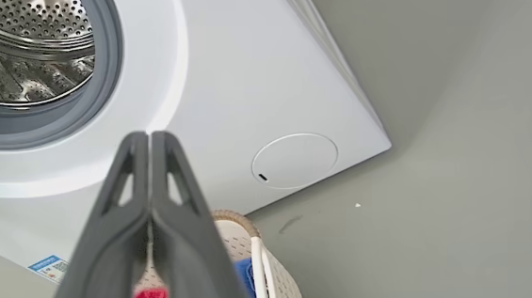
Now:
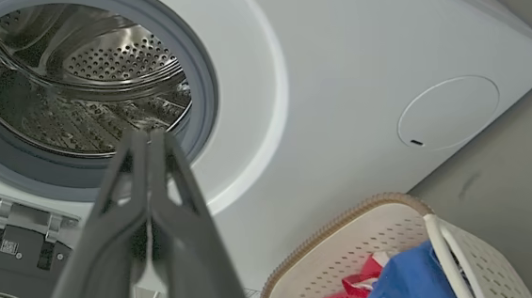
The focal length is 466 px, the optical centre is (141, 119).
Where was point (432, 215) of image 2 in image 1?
[258, 239]
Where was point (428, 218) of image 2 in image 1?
[255, 240]
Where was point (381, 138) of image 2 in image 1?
[238, 165]
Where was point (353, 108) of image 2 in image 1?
[226, 131]
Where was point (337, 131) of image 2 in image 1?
[206, 147]
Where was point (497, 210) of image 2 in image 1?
[305, 250]
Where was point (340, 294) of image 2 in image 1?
[160, 290]
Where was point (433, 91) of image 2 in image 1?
[291, 139]
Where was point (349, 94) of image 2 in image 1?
[227, 118]
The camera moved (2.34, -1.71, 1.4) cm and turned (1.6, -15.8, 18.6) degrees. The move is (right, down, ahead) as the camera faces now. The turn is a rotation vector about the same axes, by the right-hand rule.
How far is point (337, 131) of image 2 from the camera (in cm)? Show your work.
Same point in image 1: (206, 147)
Lens distortion: small
Without the rotation = (206, 147) rotated by (-1.6, 15.8, -18.6) degrees = (352, 117)
Disparity in x = 352 - 337 = 15 px
Pixels from centre = 352 - 141 = 211 px
Depth = (focal length * move right - pixels from centre * move ahead) / disparity = (466 * 2.34 - 211 * 1.4) / 15 = (1090.44 - 295.4) / 15 = 795.04 / 15 = 53.0 cm
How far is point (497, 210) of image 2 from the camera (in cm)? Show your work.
Same point in image 1: (305, 250)
Lens distortion: too large to triangulate
Estimated depth ~ 52.7 cm
